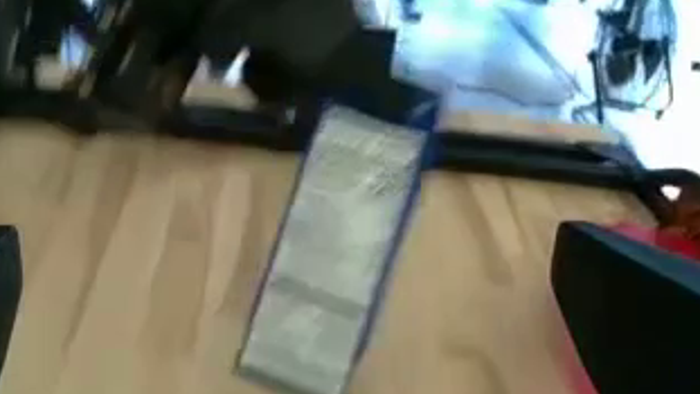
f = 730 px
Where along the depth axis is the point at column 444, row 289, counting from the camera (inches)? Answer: About 25.3 inches
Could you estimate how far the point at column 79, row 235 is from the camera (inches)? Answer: About 24.1 inches
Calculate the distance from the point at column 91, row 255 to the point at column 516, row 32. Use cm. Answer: About 383.8 centimeters
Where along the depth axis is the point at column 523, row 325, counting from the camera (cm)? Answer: About 62.1 centimeters
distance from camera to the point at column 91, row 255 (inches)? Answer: About 23.2 inches
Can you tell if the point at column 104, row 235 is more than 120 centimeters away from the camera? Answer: No
